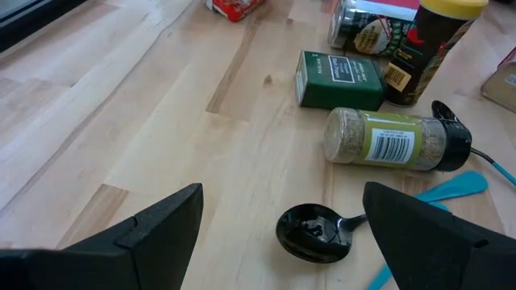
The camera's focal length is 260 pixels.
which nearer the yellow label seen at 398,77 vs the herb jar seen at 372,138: the herb jar
